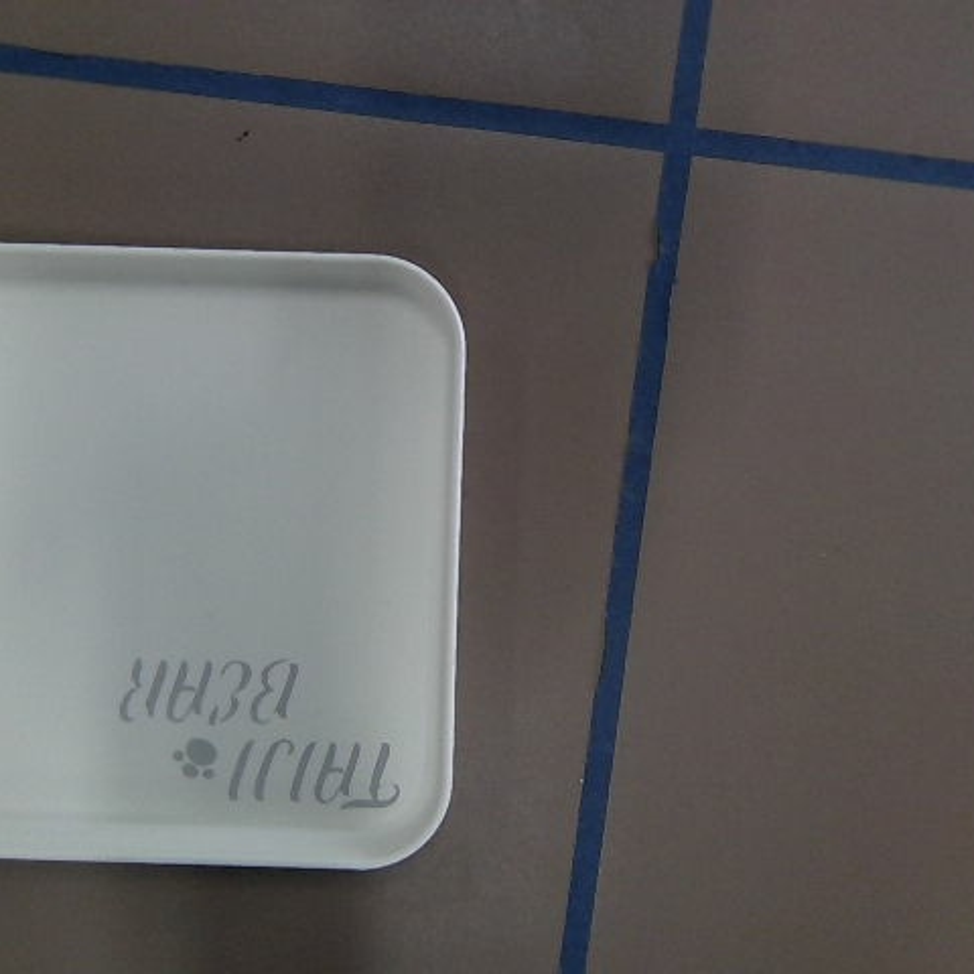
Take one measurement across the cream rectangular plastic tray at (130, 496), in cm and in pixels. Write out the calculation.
Actual size ~ 22.6 cm
Opposite edges: (116, 858), (135, 250)
Size in the image = sqrt((135 - 116)**2 + (858 - 250)**2) = 608 px
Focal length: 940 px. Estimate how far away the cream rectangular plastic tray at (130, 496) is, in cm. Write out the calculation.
Depth = focal length * actual size / size in the image = 940 * 22.6 / 608 = 34.9 cm
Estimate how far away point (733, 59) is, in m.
0.346
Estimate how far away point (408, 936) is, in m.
0.358
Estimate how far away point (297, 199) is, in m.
0.346
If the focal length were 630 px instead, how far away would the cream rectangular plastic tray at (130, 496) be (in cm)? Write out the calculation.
Depth = focal length * actual size / size in the image = 630 * 22.6 / 608 = 23.4 cm
